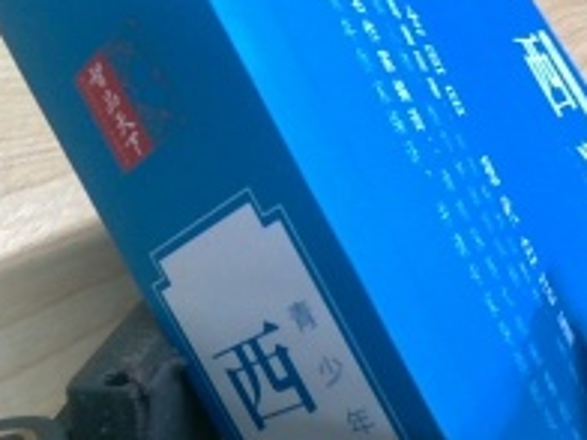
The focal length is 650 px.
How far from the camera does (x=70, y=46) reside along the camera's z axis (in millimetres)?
71

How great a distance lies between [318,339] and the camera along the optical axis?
0.203 feet

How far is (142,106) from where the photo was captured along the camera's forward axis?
0.07m

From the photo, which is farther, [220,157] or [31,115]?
[31,115]

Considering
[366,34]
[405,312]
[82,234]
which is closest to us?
[405,312]

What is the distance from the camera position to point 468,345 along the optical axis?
0.216 ft

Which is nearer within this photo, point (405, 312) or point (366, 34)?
point (405, 312)

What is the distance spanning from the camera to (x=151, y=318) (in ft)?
0.26

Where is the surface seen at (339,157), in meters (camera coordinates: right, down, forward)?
(0.005, -0.006, 0.065)

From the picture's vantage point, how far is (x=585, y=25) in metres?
0.41

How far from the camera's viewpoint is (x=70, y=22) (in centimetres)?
7.0

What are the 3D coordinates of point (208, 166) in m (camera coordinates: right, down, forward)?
(-0.008, -0.005, 0.065)

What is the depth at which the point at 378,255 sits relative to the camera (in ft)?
0.20

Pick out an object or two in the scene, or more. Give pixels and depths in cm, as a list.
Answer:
- blue book [393,187]: 7.0 cm

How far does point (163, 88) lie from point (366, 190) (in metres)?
0.02

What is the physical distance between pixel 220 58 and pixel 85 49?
0.055 ft
